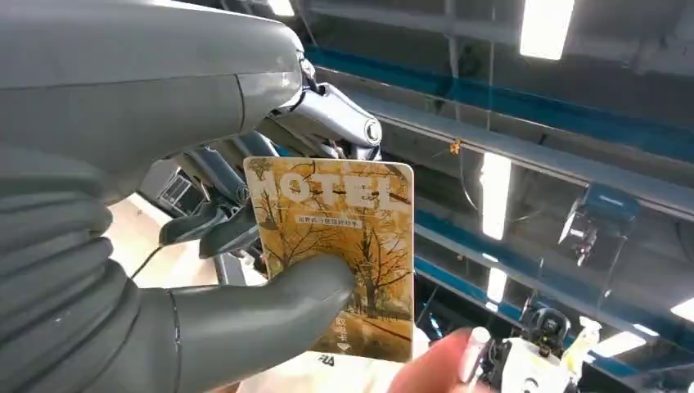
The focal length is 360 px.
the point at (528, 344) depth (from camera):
1.946 meters
